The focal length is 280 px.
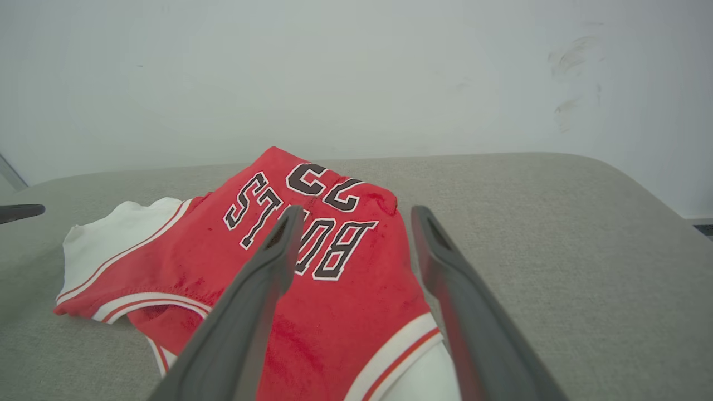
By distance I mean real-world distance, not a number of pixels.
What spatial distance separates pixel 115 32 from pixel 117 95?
136 mm

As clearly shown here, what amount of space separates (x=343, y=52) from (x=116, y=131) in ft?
1.911

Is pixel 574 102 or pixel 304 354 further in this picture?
pixel 574 102

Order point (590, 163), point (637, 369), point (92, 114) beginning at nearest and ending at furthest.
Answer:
1. point (637, 369)
2. point (590, 163)
3. point (92, 114)

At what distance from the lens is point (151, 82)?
0.568 metres

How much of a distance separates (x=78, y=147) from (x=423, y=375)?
0.945m

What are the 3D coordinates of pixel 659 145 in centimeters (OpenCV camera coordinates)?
(66.6, -11.4, 56.3)

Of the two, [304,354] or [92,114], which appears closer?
[304,354]

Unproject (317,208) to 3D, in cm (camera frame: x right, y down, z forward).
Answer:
(-3.9, 1.2, 28.2)

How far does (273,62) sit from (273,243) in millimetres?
540

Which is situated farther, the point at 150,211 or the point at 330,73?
the point at 330,73

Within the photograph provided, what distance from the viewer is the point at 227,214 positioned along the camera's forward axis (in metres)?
0.294

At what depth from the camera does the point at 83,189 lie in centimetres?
45.4

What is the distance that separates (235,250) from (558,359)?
281 millimetres

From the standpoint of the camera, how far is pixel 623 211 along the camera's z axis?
307 mm

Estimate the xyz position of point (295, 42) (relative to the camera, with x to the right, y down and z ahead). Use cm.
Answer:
(-11.3, -29.1, 50.9)

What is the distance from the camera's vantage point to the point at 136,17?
1.641ft

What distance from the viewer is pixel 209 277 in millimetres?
247

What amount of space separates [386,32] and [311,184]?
1.169 ft

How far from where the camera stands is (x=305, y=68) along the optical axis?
1.752 ft

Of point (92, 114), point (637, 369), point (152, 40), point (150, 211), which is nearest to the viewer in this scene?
point (637, 369)

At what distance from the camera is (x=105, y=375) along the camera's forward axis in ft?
0.643

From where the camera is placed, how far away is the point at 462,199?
33.9 cm
